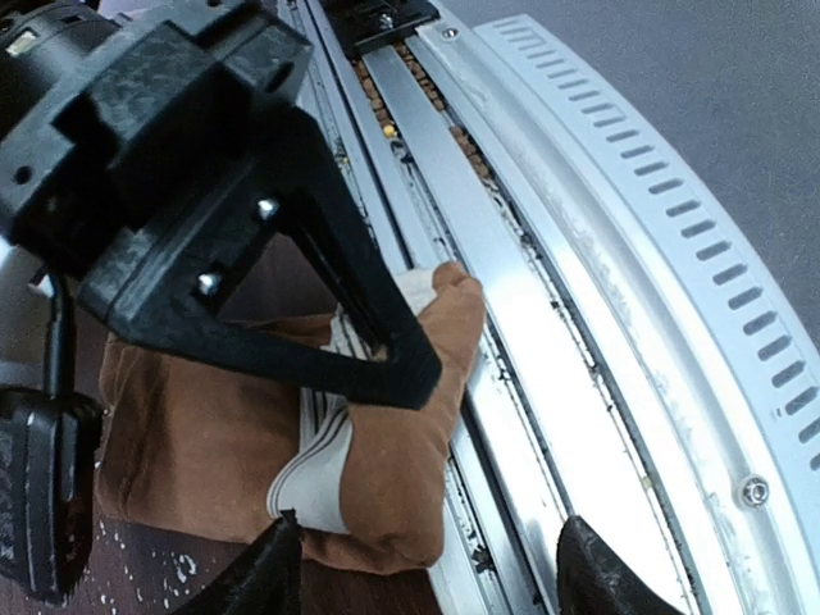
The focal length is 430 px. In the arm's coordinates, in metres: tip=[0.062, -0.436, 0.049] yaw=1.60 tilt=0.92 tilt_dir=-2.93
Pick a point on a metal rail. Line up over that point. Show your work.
Metal rail: pixel (564, 372)
Where the gripper would land: (431, 539)
Error right in the image ≈ 0.039 m
Error up in the image ≈ 0.052 m
Image right, in the arm's axes = (cos(yaw), sin(yaw)) = (cos(1.60), sin(1.60)) = (-0.029, 1.000)
Image up, in the arm's axes = (-sin(yaw), cos(yaw)) = (-1.000, -0.029)
Move = error right * image right + error up * image up = 0.039 * (-0.029, 1.000) + 0.052 * (-1.000, -0.029) = (-0.053, 0.037) m
New position = tip + move = (0.062, -0.436) + (-0.053, 0.037) = (0.009, -0.399) m
Distance to move = sqrt((-0.053)^2 + 0.037^2) = 0.065 m
Lined up before the move (within 0.02 m)? 0.065 >= 0.02, so no
